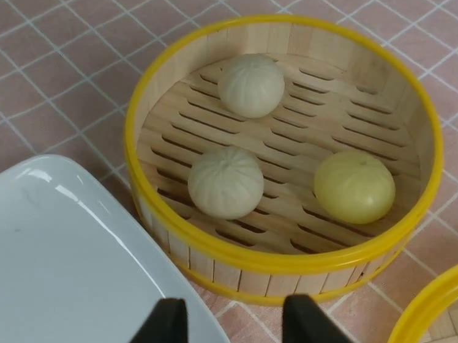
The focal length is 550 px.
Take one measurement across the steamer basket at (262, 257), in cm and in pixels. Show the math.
Real size: about 21.6 cm
Edges: (130, 174), (441, 142)
Size in the image = sqrt((441 - 130)^2 + (174 - 142)^2) = 313 px
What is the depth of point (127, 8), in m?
0.565
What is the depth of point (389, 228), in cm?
34.9
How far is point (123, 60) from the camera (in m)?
0.523
